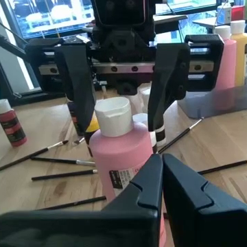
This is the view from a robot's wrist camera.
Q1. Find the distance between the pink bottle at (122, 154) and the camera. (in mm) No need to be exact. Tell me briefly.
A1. Somewhere near 163 millimeters.

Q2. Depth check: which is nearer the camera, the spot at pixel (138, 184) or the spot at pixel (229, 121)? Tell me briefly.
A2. The spot at pixel (138, 184).

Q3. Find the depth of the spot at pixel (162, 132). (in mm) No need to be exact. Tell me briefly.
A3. Roughly 385 millimeters from the viewpoint.

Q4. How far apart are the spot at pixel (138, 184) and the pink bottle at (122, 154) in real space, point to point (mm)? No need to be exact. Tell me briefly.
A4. The distance is about 91 millimeters.

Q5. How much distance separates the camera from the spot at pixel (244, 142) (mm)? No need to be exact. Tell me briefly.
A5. Close to 354 millimeters.

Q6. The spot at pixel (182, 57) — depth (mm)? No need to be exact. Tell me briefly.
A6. I'd say 188 millimeters.

